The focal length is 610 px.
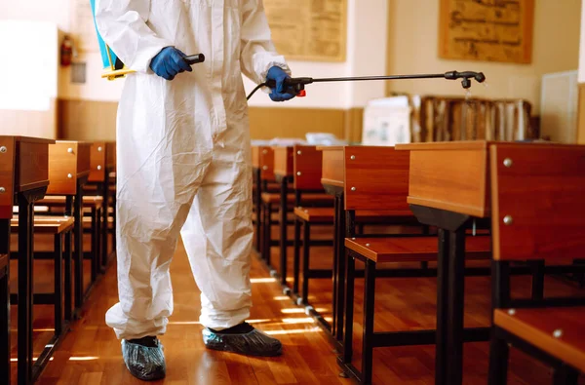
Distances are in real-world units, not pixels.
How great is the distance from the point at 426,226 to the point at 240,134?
68.1 inches

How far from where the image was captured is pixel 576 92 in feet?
19.8

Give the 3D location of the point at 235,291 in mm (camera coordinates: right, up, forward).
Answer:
(-194, -338, 2066)

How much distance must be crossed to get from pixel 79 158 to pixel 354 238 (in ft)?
3.84

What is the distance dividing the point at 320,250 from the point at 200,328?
214 centimetres

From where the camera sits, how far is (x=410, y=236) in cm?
206

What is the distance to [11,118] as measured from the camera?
17.8ft

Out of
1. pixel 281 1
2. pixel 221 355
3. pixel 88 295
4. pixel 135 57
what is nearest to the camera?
pixel 135 57

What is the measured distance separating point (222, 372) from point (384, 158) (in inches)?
34.3

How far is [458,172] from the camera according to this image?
126cm

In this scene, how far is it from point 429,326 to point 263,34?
4.45 ft

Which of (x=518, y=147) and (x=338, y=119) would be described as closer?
(x=518, y=147)

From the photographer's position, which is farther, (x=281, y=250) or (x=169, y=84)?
(x=281, y=250)

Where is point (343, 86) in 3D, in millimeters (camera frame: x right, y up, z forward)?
(535, 1110, 6355)

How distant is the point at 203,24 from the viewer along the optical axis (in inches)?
74.7

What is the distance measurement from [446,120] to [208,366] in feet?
14.5

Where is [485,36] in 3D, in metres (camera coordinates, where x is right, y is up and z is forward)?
(2.05, 1.66, 6.49)

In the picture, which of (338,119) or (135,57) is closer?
(135,57)

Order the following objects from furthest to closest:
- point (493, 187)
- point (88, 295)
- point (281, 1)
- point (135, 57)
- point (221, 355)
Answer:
1. point (281, 1)
2. point (88, 295)
3. point (221, 355)
4. point (135, 57)
5. point (493, 187)

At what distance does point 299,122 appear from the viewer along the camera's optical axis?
6.27 meters

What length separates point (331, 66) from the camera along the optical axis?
20.8 feet

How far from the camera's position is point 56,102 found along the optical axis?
18.4 ft

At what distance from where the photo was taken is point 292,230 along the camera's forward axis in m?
5.62
